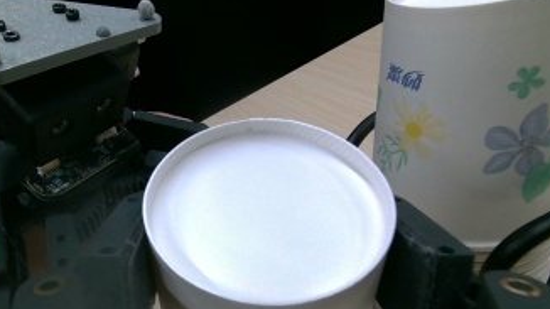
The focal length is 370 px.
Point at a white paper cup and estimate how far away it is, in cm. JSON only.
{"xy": [270, 206], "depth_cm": 8.2}
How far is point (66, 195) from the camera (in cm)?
13.9
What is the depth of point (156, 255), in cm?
7.4
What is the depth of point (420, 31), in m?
0.104
